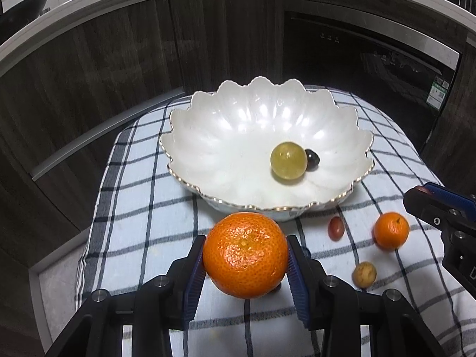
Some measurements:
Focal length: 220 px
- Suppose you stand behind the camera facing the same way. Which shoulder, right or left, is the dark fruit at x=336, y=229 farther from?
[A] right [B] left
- [B] left
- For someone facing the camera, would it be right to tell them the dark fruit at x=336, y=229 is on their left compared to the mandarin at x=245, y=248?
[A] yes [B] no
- [A] yes
